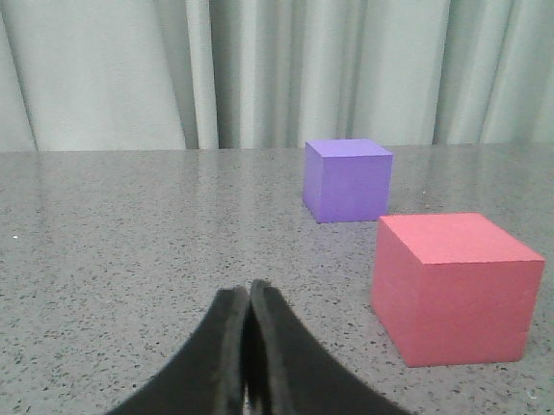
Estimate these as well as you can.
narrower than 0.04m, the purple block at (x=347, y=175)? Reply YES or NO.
NO

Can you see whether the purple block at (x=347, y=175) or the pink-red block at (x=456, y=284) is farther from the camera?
the purple block

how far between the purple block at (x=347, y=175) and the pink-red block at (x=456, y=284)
0.185m

